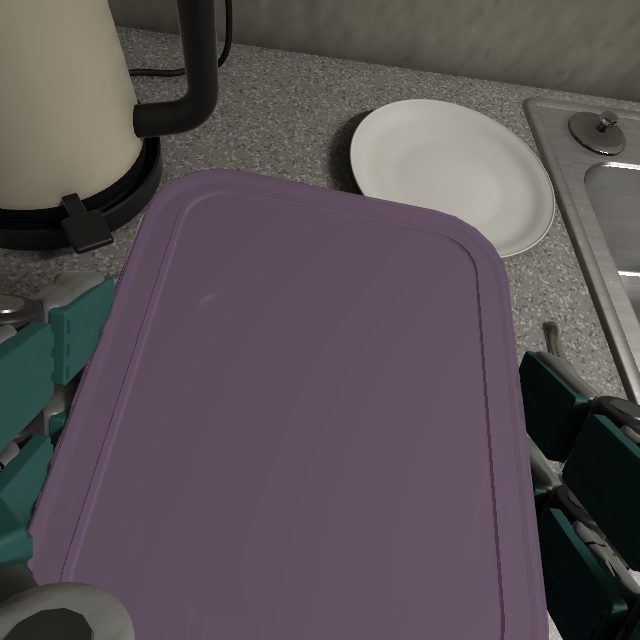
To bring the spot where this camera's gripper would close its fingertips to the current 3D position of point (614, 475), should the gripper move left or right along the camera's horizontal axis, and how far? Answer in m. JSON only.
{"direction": "right", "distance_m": 0.064}

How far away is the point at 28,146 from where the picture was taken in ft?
1.002

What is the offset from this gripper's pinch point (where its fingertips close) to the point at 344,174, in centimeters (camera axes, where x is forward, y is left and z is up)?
(31.3, -2.5, 15.6)

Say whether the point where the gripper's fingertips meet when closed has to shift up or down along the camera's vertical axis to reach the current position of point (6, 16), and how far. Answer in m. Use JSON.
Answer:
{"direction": "up", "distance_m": 0.174}

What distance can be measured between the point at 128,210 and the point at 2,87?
0.119m

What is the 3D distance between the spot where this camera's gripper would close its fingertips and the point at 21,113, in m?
0.264

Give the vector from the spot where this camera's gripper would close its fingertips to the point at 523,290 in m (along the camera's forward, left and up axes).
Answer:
(0.283, -0.179, 0.046)

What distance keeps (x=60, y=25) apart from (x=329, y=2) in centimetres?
31.3

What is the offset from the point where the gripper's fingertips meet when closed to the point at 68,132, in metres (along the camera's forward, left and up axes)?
(0.165, 0.157, 0.139)

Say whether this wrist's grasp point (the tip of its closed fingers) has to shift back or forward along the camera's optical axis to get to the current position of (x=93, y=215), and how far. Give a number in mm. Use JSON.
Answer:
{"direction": "forward", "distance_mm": 192}

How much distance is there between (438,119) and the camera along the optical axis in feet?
1.660

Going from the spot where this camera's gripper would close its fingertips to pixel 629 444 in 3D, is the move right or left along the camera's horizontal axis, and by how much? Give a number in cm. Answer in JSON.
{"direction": "right", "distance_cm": 6.7}

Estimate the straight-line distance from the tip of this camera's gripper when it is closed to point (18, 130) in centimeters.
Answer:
26.7

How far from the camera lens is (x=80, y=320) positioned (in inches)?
4.53

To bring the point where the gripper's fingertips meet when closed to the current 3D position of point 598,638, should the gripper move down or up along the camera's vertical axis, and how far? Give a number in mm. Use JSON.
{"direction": "down", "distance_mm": 46}

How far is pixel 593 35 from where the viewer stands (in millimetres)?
537

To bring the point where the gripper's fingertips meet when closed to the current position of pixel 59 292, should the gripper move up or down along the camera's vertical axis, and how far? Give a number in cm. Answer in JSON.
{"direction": "up", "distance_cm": 2.7}

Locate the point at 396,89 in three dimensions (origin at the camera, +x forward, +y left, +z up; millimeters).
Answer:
(538, -83, 251)

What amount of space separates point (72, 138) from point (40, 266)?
0.323ft

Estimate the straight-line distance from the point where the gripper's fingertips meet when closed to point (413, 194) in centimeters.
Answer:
34.7
